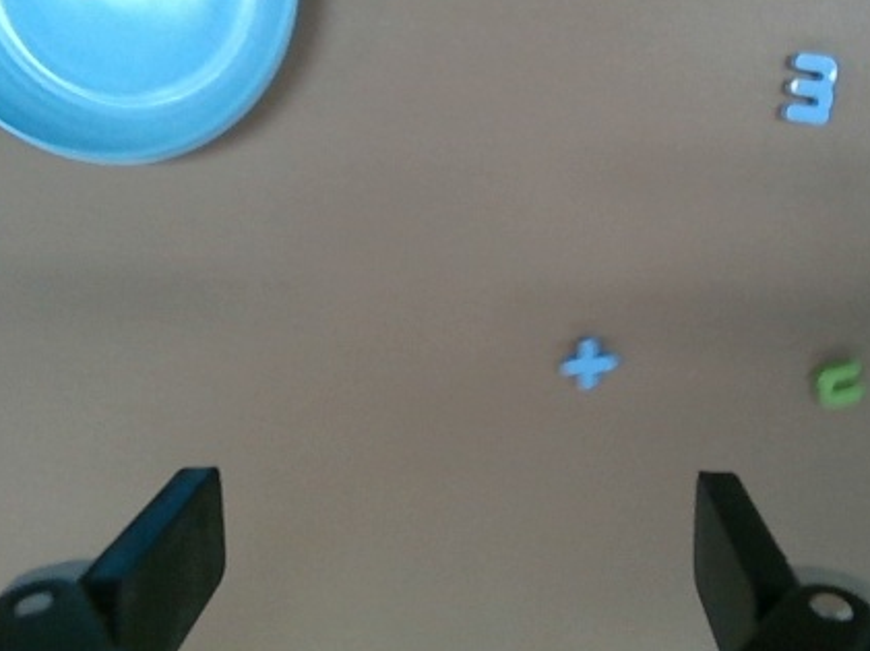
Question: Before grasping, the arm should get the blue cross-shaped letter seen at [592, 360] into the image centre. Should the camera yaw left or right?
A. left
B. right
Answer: B

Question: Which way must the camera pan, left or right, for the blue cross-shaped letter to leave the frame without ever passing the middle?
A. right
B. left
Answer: B

